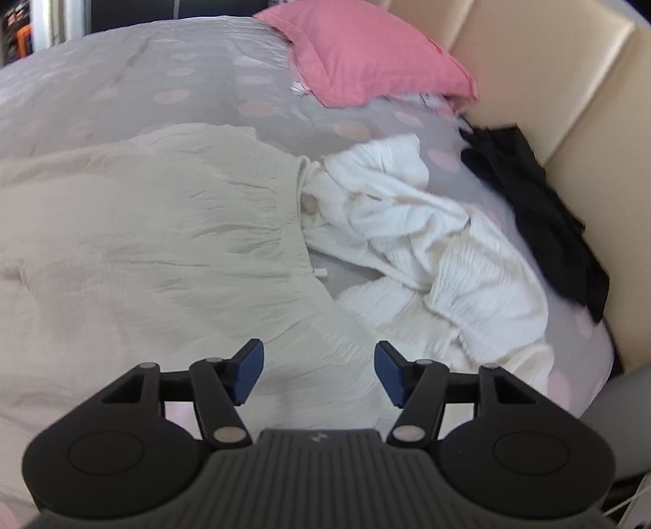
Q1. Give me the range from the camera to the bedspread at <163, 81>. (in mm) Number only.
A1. 502

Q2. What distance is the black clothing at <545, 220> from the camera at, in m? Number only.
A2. 0.426

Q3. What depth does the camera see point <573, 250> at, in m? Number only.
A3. 0.383

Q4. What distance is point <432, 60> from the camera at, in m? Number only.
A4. 0.588

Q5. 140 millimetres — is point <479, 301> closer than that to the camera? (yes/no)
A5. no

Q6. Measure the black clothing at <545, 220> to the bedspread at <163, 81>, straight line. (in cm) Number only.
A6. 81.3

